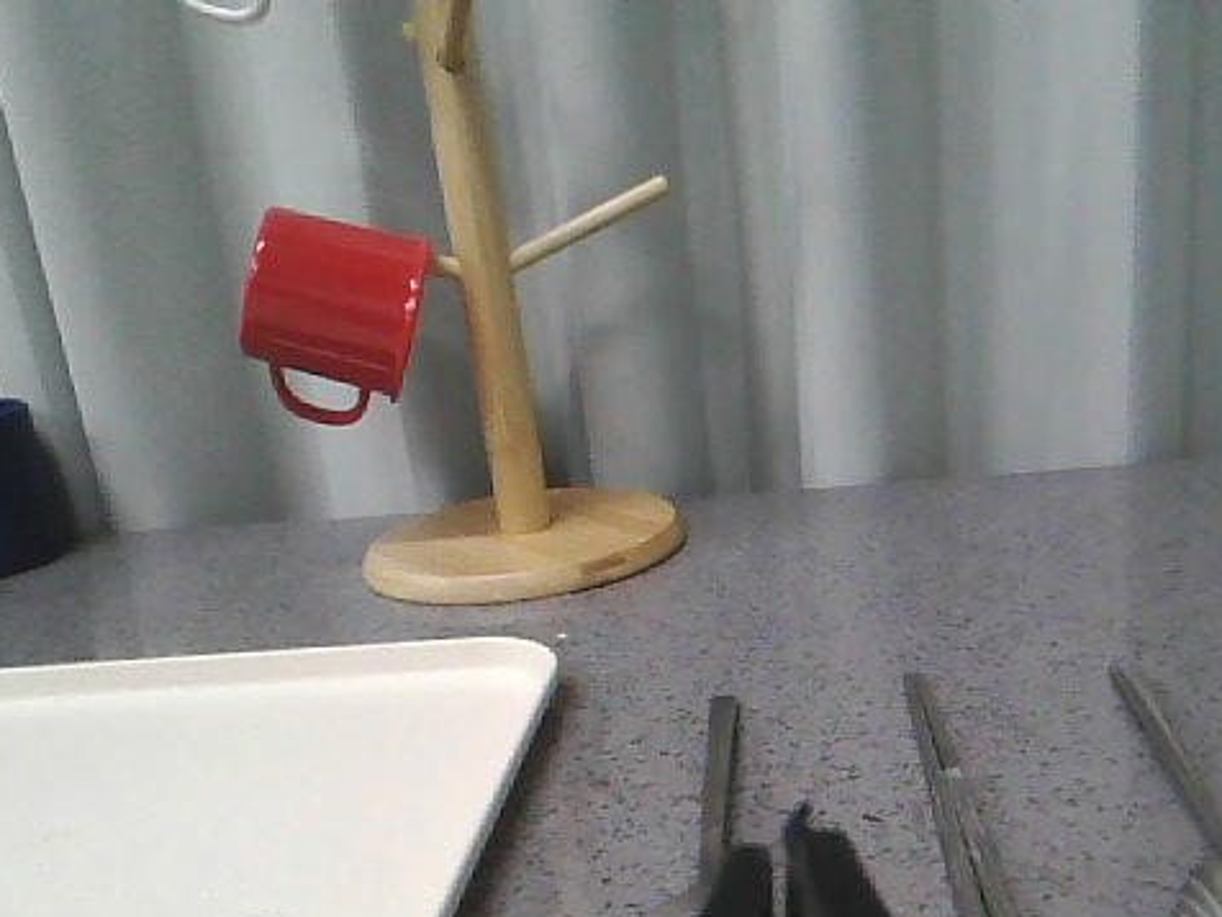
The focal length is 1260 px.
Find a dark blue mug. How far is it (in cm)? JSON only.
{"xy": [11, 507], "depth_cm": 63.8}
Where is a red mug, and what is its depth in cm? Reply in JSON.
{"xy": [329, 288], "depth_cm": 52.8}
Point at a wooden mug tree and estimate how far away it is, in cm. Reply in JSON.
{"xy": [530, 540], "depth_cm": 58.4}
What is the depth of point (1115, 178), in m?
0.62
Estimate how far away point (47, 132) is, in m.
0.64
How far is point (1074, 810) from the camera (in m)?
0.34
